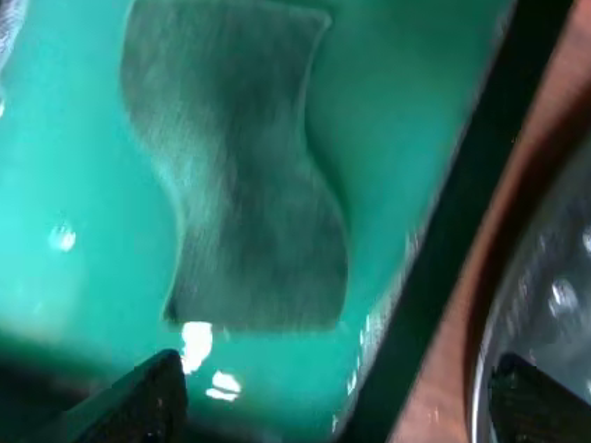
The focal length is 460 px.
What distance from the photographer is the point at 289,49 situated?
5.83 inches

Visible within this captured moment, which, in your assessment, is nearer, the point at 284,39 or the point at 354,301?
the point at 284,39

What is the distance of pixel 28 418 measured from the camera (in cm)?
17.4

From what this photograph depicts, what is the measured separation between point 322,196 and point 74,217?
9.3 centimetres

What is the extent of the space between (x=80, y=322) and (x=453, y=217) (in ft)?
0.49

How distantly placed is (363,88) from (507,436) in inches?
4.88

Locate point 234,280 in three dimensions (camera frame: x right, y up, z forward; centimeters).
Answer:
(-2.0, -2.0, 15.7)

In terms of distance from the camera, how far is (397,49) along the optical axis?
0.17 meters

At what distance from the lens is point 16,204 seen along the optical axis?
0.574 ft

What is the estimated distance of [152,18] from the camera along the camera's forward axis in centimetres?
14.4

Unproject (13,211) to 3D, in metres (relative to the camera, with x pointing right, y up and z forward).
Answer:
(-0.103, 0.004, 0.175)

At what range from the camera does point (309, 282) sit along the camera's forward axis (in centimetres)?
16.0

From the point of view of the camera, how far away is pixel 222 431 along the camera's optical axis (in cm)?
19.1

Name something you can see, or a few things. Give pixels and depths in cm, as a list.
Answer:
- green tray (55,173): 17.3 cm
- grey cloth (238,160): 15.2 cm

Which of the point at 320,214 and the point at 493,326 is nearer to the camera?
the point at 320,214

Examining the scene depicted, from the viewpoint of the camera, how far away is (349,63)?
0.17 meters

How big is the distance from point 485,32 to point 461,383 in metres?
0.15
